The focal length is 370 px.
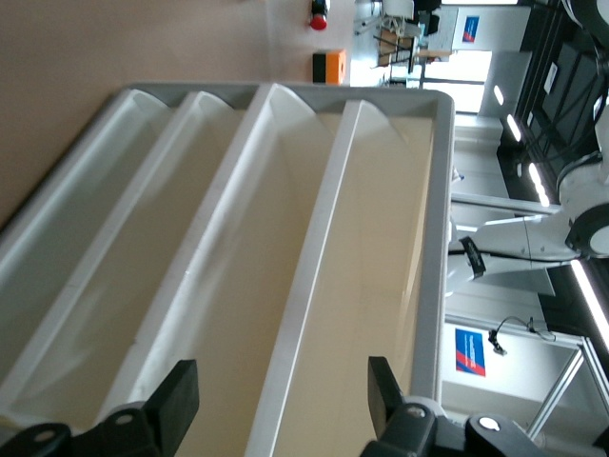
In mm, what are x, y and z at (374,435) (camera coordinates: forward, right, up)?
(285, 52, -158)

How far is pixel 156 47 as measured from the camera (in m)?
0.371

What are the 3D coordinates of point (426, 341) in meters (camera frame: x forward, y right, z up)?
(0.172, 0.056, -0.051)

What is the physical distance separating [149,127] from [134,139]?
0.70 inches

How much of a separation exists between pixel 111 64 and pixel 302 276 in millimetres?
270

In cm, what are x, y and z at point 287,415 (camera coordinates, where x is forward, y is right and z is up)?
(16.2, -0.9, -8.1)

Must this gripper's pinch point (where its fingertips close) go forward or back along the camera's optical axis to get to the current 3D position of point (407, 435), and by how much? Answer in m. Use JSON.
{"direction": "back", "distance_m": 0.066}

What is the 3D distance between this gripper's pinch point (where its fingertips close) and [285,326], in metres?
0.025

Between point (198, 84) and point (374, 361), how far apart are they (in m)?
0.269

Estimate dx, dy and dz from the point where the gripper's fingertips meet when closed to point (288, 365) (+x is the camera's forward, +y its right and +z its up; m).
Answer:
(0.010, 0.001, 0.000)

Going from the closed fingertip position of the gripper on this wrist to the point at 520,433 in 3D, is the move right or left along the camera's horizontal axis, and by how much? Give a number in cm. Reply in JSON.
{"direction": "right", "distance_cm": 6.8}

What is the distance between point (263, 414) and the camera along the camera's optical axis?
16.3 cm

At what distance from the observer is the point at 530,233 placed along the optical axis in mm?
684

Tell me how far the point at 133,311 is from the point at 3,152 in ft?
0.459

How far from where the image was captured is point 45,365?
0.199 m

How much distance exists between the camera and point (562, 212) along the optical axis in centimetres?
64.5

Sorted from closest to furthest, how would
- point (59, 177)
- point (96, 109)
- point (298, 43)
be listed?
point (59, 177) < point (96, 109) < point (298, 43)

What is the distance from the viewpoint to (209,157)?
0.306 metres

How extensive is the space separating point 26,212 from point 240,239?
15.7 cm

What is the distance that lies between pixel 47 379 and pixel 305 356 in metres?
0.142

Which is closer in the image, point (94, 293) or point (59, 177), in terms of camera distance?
point (94, 293)

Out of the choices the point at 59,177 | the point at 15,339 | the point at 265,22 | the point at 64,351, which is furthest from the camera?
the point at 265,22

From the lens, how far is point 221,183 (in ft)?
0.765

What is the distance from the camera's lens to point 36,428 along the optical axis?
101 millimetres

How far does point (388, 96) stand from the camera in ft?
0.893

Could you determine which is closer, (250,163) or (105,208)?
(250,163)

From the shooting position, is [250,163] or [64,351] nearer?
[64,351]
